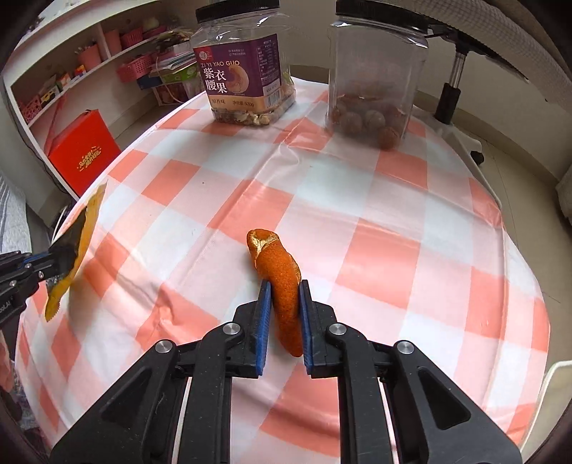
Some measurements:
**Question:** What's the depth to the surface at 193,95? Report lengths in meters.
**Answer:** 0.890 m.

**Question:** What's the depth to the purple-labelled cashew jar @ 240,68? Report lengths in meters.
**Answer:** 0.178 m.

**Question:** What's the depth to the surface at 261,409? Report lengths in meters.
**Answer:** 0.102 m.

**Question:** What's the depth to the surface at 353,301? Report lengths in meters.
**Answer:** 0.135 m.

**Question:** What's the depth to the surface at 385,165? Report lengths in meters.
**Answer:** 0.196 m.

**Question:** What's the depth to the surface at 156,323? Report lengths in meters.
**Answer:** 0.132 m.

